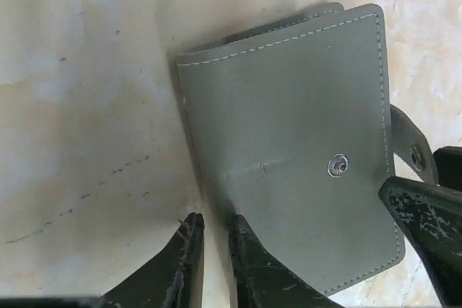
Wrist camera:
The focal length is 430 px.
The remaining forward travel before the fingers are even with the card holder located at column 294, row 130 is 2.3 centimetres.
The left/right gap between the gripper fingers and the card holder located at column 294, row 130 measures 2.7 centimetres to the right.
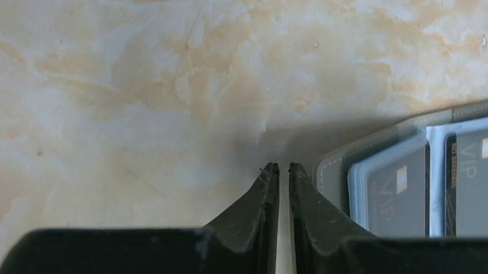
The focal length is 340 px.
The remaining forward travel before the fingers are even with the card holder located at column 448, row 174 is 1.4 centimetres.
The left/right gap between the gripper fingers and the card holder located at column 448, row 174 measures 8.6 centimetres to the right.
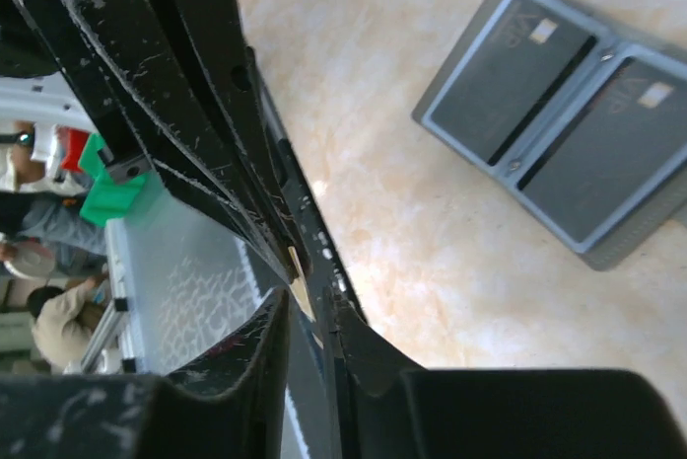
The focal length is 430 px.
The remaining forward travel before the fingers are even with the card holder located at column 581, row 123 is 11.2 centimetres.
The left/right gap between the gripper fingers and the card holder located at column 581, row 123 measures 14.6 centimetres to the right.
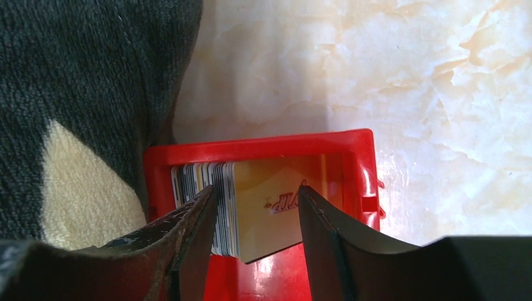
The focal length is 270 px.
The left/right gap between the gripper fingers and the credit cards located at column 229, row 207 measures 1.6 centimetres to the left.
